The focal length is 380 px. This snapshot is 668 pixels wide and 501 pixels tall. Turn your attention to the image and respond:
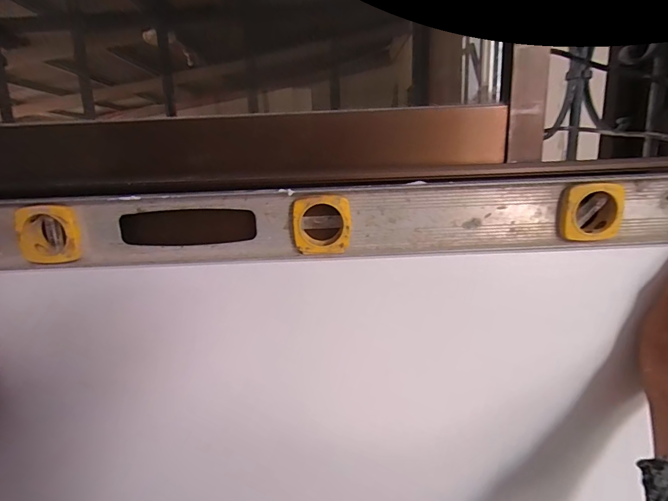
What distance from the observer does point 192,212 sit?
0.309 m

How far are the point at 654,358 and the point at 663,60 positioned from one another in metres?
0.450

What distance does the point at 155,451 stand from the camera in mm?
366

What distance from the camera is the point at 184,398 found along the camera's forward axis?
361mm

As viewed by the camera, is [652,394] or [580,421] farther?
[580,421]

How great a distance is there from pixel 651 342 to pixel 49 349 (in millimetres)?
466

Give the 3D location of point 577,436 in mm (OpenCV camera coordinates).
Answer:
(215, 165, 343)

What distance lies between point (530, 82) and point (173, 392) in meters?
0.426

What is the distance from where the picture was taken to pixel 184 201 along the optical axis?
0.982ft

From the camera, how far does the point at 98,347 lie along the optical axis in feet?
1.016

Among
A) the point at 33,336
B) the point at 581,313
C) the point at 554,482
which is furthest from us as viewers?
the point at 554,482

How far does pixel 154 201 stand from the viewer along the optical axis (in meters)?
0.298

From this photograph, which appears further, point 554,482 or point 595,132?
point 595,132

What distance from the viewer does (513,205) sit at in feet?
1.019

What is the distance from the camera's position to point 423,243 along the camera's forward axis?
31.6 centimetres

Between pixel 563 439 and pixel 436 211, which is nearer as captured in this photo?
pixel 436 211

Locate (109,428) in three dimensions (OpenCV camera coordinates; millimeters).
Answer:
(-205, 162, 347)

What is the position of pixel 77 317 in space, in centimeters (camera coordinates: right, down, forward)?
(-19.8, 5.1, 29.3)

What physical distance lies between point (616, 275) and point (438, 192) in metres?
0.157

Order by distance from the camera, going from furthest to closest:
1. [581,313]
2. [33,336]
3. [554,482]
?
1. [554,482]
2. [581,313]
3. [33,336]

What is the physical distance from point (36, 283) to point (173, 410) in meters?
0.165

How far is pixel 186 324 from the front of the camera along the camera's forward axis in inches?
13.07

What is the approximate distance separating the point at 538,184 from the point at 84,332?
377 millimetres
